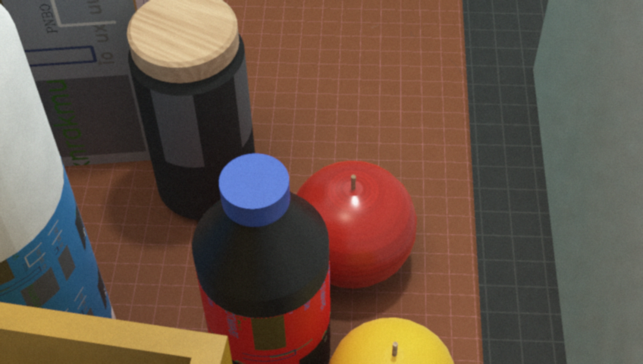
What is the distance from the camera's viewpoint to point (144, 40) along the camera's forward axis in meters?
0.507

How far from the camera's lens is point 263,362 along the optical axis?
0.492m

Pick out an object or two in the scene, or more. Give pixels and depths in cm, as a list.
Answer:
- bottle (265, 267): 44.1 cm

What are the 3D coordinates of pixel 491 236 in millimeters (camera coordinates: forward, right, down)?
(1359, 230, 73)

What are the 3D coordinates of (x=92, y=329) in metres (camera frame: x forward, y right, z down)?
(0.308, -0.070, 0.045)

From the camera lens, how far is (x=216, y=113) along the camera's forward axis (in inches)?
20.78

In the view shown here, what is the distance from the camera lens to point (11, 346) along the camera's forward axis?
1.040ft

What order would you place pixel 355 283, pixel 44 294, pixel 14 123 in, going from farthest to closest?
pixel 355 283, pixel 44 294, pixel 14 123

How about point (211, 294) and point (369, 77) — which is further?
point (369, 77)

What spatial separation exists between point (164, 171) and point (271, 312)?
0.484ft

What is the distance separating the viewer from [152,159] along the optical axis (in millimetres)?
577

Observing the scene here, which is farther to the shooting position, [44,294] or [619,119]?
[619,119]

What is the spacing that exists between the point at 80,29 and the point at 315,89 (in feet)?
0.590

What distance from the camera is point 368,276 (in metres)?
0.539

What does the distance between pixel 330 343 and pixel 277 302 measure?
99mm

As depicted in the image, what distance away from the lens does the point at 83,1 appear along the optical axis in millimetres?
526

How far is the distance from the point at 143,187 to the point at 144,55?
0.137 m

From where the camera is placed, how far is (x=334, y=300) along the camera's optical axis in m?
0.568
